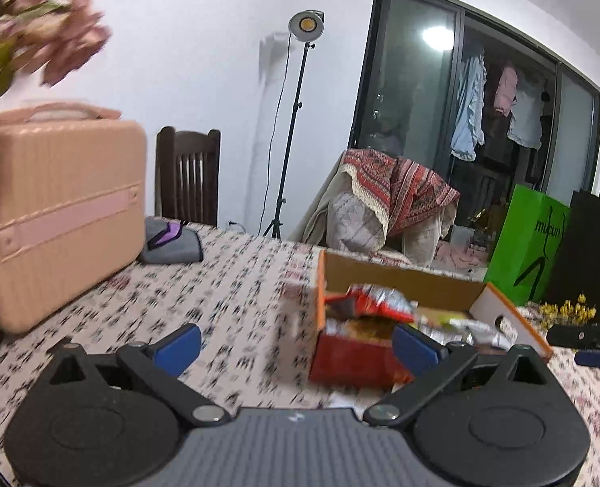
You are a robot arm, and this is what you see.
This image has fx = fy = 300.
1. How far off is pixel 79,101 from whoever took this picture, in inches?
That's 11.1 inches.
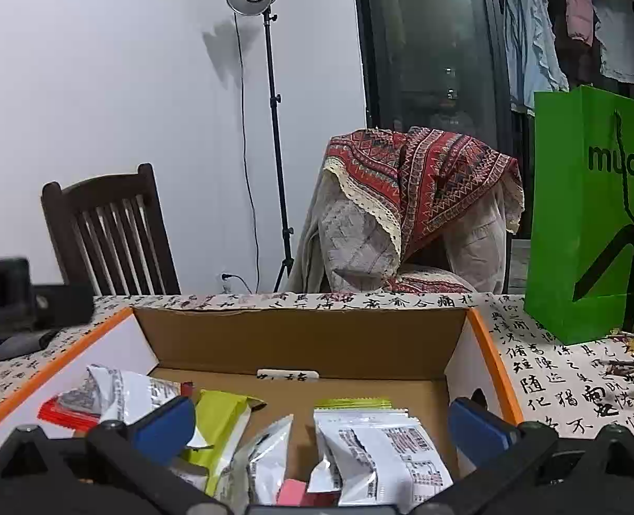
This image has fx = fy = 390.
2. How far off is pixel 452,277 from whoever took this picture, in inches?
That's 41.2 inches.
